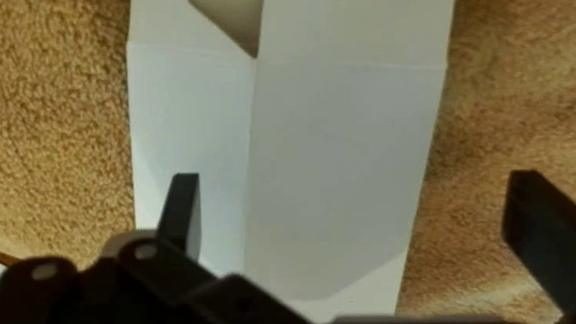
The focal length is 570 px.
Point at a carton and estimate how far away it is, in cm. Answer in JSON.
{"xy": [338, 143], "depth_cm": 16.6}
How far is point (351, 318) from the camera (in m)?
0.099
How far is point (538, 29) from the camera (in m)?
0.176
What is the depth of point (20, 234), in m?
0.203
